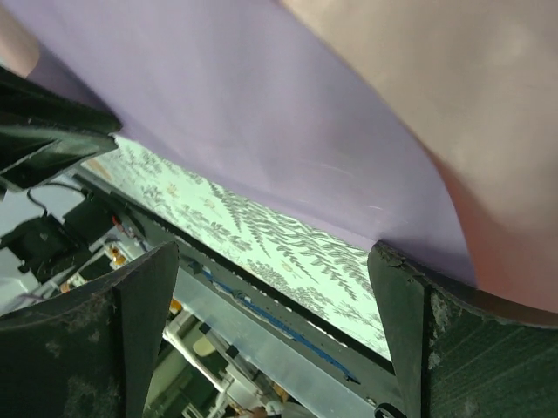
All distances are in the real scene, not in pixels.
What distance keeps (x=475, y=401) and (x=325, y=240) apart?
0.356ft

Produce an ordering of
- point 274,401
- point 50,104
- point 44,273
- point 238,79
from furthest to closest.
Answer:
point 274,401 > point 44,273 > point 50,104 > point 238,79

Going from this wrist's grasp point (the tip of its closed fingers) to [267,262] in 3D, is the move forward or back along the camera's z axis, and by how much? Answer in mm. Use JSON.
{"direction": "forward", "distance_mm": 112}

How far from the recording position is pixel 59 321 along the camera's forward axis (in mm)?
70

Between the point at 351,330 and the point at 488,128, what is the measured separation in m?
0.19

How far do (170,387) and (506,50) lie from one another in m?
7.12

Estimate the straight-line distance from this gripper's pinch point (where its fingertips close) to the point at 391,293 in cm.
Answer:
5.2

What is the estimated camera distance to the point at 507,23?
67 mm

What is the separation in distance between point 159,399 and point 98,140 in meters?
6.99

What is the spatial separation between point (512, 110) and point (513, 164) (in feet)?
0.05

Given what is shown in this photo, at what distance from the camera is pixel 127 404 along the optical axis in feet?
0.33

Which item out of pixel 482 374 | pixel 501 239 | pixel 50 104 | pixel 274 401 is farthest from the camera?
pixel 274 401

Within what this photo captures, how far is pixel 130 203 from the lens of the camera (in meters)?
0.46

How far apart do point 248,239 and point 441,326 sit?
0.593 ft

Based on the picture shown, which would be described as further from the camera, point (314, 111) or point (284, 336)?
point (284, 336)

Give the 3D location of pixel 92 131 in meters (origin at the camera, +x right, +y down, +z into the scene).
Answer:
(-0.130, -0.056, 0.238)

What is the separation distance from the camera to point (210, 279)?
42.8 centimetres

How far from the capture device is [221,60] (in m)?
0.13

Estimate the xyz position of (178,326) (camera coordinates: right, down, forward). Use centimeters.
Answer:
(-37.6, 43.8, 128.7)

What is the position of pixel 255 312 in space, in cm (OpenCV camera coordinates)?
(-2.6, 11.6, 38.8)

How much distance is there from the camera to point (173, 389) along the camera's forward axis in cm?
609.9

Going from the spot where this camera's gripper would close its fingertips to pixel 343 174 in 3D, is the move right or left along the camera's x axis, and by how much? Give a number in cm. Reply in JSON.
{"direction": "right", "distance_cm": 2.7}

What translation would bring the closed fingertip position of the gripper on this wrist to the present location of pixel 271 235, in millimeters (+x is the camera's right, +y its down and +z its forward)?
(-2, -1, 69)

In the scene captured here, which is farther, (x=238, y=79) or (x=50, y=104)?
(x=50, y=104)

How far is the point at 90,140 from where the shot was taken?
0.782 ft

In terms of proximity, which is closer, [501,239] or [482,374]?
[482,374]

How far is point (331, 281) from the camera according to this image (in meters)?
0.21
